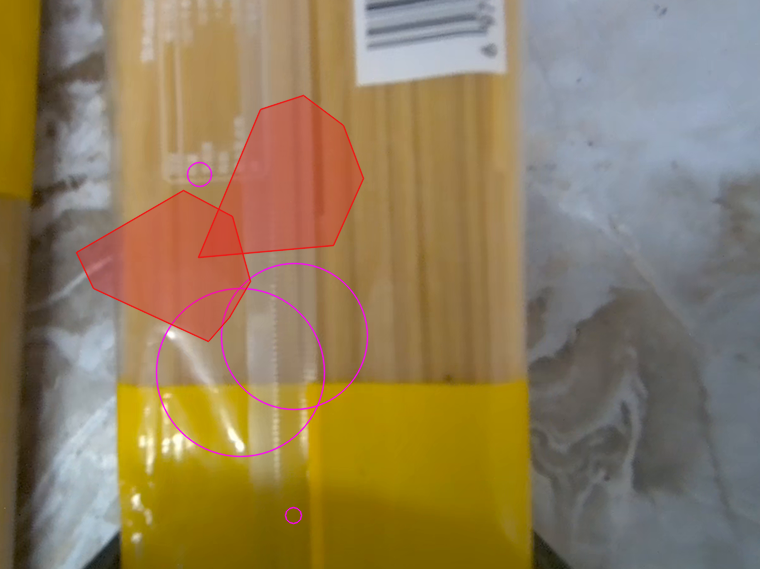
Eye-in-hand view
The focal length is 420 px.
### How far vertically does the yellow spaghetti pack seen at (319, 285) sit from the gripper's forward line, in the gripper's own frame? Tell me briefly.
5.7 centimeters up.

